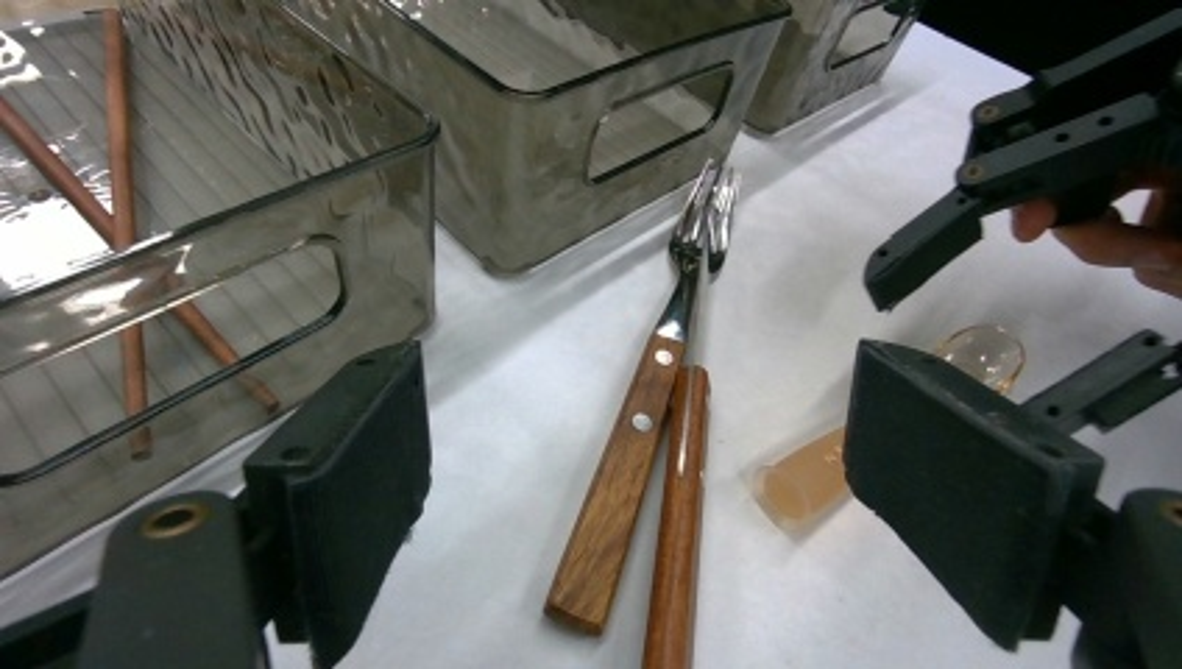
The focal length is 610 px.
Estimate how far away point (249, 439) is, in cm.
17.2
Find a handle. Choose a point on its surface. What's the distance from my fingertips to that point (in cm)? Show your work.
Where the fingertips would meet: pixel (642, 375), depth ≈ 11.4 cm
Handle: pixel (589, 572), depth ≈ 15.6 cm
Forward = object depth − fingertip depth = 15.6 − 11.4 = 4.2 cm
Right of the fingertips ≈ -1.0 cm
Down from the fingertips ≈ 5.4 cm
Straight-line distance = √(forward² + right² + down²) = √(4.2² + (-1.0)² + 5.4²) = 6.9 cm
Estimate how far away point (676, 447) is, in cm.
18.0
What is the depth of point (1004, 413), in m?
0.07
